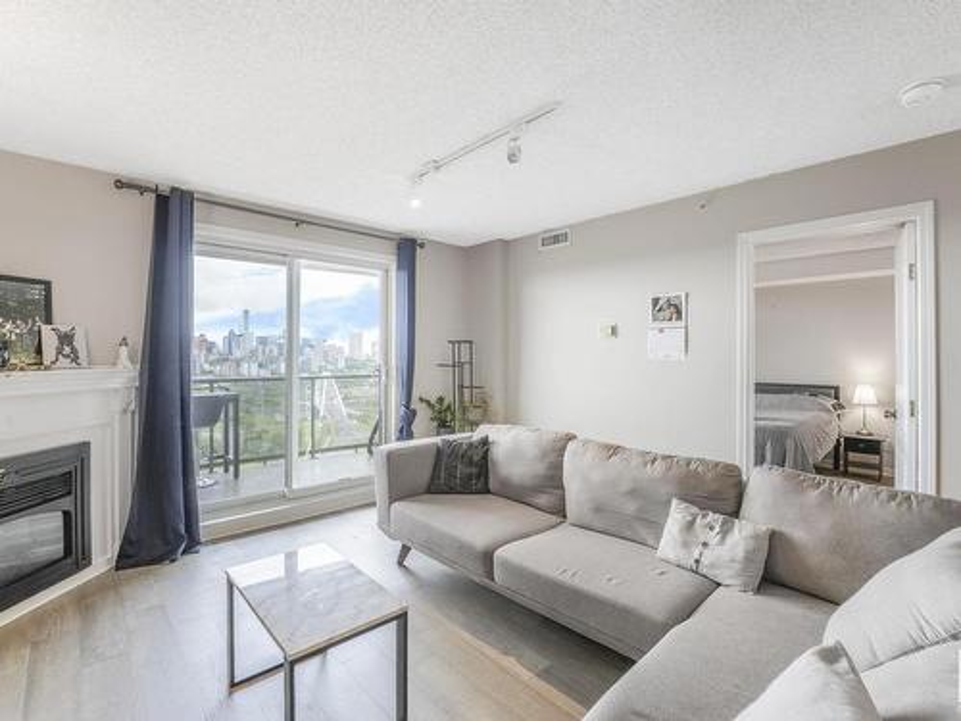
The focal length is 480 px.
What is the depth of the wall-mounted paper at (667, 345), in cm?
355.1
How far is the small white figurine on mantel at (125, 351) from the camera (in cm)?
297.7
